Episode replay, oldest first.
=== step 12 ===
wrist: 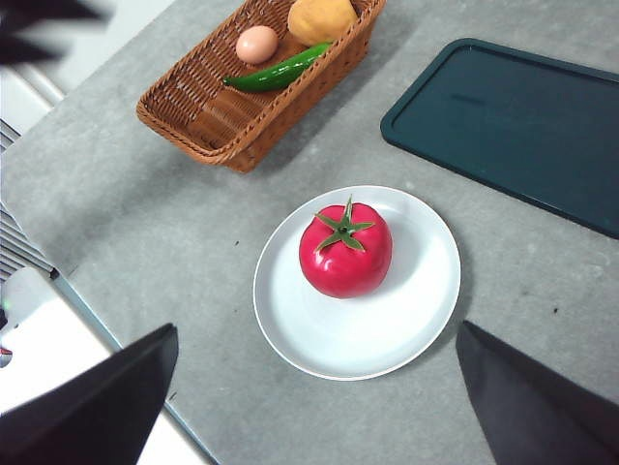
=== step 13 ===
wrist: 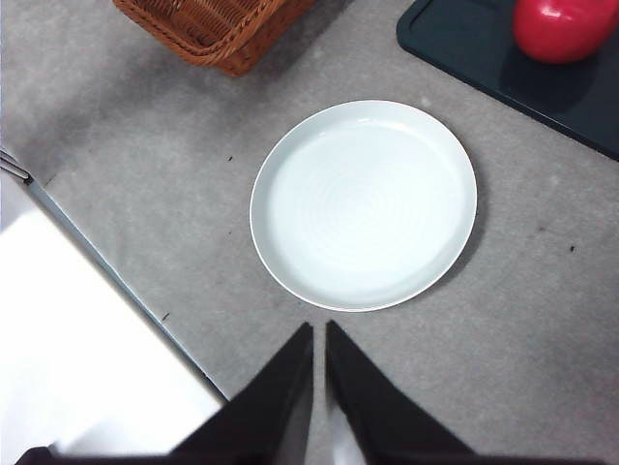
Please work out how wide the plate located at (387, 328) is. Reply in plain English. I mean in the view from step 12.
Width-wise, the plate located at (387, 328) comes in at 0.184 m.

